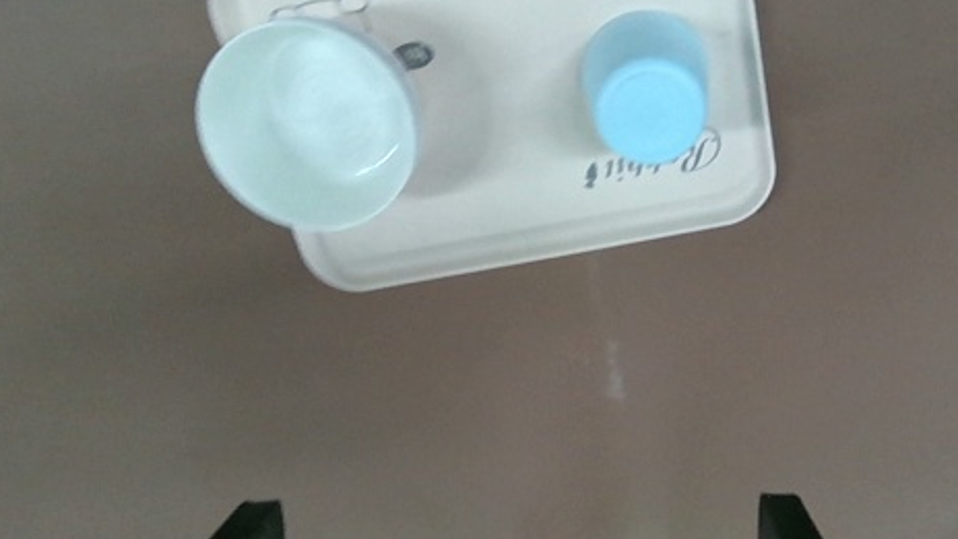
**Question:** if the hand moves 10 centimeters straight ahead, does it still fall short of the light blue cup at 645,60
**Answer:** Yep.

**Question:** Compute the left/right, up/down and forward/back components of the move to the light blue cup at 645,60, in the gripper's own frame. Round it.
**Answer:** Right by 0.04 meters; up by 0.11 meters; forward by 0.24 meters.

